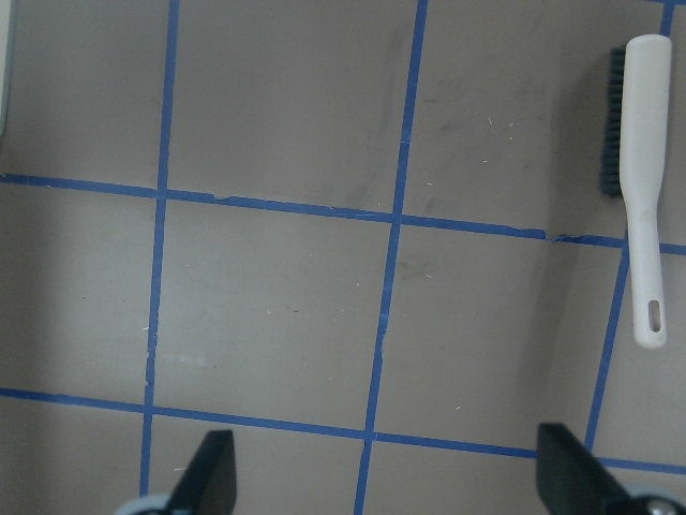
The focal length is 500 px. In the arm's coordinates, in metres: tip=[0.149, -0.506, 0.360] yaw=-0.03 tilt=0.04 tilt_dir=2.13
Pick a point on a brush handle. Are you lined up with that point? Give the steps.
Brush handle: pixel (649, 53)
Where the gripper would land: (366, 288)
Offset right in the image ~ 0.247 m
Offset up in the image ~ 0.210 m
Image right, in the arm's axes = (cos(yaw), sin(yaw)) = (cos(-0.03), sin(-0.03)) = (1.000, -0.030)
Image up, in the arm's axes = (-sin(yaw), cos(yaw)) = (0.030, 1.000)
Move = offset right * image right + offset up * image up = 0.247 * (1.000, -0.030) + 0.210 * (0.030, 1.000) = (0.253, 0.203) m
Goal = tip + move = (0.149, -0.506) + (0.253, 0.203) = (0.402, -0.303) m
Distance to move = sqrt(0.253**2 + 0.203**2) = 0.324 m
Lined up (within 0.02 m)? 0.324 >= 0.02, so no
